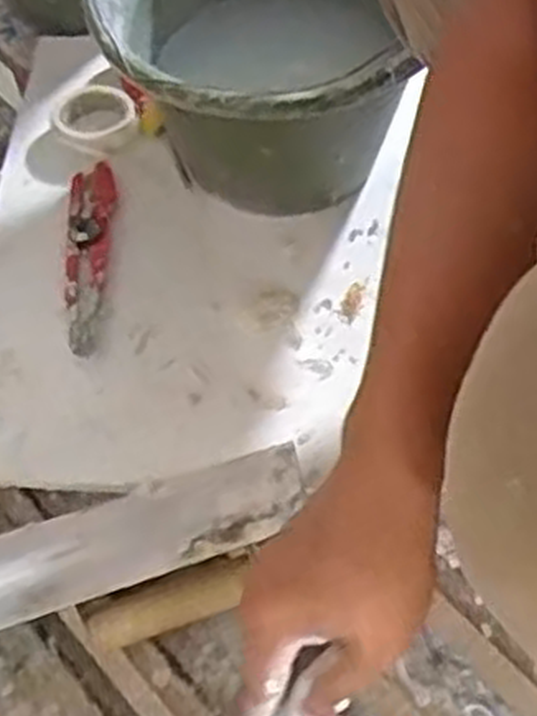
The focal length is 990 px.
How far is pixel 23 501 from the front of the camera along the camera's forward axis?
0.683 meters

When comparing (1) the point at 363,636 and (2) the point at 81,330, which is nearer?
(1) the point at 363,636

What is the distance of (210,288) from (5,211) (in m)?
0.177

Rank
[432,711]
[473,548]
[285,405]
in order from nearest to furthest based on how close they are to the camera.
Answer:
[473,548]
[432,711]
[285,405]

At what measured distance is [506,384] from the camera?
0.281 metres

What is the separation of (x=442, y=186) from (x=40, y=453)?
0.353 meters

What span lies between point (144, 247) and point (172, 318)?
0.064 meters

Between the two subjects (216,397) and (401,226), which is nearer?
(401,226)

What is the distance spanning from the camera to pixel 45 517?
2.226ft

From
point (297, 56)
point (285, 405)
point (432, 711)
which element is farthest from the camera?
point (297, 56)

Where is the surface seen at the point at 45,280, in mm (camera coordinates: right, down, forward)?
(-158, -57, 725)

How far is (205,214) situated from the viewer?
76.1 centimetres

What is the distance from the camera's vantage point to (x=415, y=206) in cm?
42.4

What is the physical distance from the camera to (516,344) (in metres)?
0.281

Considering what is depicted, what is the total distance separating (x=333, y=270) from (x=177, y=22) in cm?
22.5

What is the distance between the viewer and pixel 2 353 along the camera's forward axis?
27.66 inches

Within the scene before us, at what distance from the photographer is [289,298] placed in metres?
0.713

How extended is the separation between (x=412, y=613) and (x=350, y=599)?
0.028 m

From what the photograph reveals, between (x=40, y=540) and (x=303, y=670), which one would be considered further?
(x=40, y=540)

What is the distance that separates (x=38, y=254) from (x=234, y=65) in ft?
0.679

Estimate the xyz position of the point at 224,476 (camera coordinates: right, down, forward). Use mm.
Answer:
(-26, 74, 635)

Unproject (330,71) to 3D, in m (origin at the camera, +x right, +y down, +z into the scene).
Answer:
(0.049, -0.229, 0.774)

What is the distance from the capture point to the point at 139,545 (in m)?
0.584
